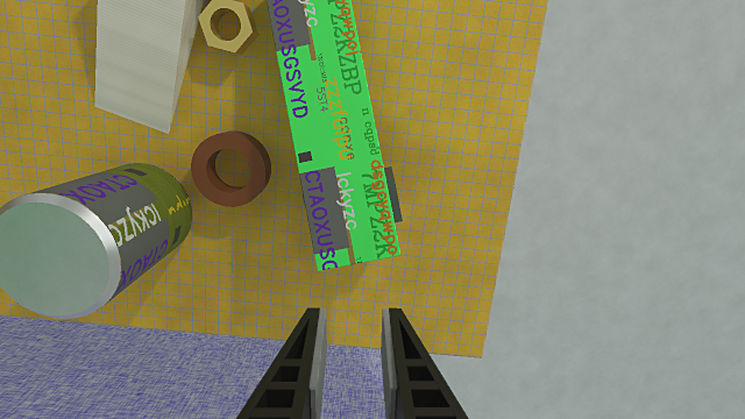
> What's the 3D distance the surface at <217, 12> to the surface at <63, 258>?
roughly 0.181 meters
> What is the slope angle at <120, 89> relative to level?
roughly 17°
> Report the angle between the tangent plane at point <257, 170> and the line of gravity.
roughly 90°
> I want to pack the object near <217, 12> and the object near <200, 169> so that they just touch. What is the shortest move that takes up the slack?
roughly 0.055 meters
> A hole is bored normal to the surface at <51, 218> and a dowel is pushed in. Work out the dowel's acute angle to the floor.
roughly 90°
